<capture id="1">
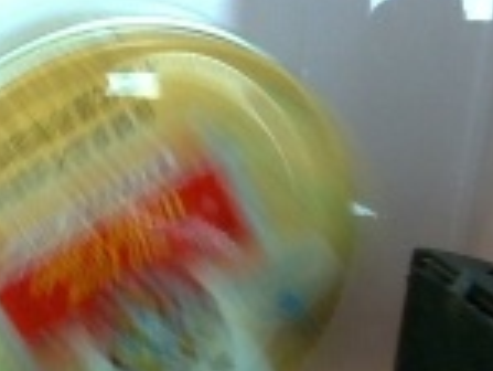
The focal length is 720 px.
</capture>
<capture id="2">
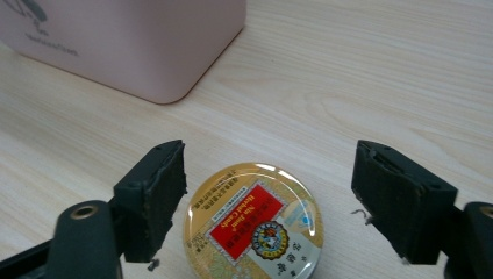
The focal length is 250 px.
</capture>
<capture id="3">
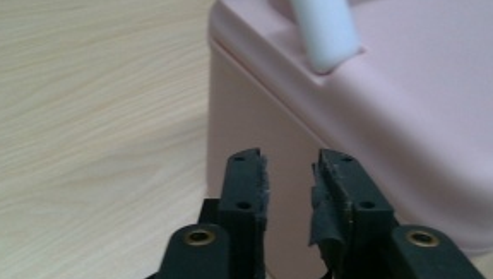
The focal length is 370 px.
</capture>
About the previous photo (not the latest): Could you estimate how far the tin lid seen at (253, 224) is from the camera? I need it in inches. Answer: It's roughly 4.9 in from the lens.
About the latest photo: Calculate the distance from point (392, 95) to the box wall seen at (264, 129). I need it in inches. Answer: It's about 2.4 in.
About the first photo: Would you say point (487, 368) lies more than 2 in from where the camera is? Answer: yes
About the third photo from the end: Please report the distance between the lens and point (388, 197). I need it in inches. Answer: 5.7 in.
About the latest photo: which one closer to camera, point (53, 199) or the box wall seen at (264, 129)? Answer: The box wall seen at (264, 129) is nearer.
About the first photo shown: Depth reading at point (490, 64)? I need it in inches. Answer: Roughly 5.5 in.
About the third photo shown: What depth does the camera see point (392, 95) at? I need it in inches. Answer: Close to 5.0 in.
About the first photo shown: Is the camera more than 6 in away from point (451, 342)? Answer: no
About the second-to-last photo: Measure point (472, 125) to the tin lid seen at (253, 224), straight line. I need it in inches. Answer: Approximately 7.3 in.
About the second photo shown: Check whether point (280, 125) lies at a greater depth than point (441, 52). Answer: no
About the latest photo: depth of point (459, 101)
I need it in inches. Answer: Point (459, 101) sits about 5.1 in away.
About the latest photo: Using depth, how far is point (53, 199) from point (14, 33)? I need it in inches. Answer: Around 8.5 in, point to point.
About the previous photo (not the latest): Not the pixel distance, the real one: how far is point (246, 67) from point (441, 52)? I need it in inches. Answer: Close to 7.4 in.
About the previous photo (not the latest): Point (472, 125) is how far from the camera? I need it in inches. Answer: It's roughly 7.4 in from the lens.
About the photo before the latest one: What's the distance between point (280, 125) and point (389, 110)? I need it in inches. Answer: 3.5 in or so.
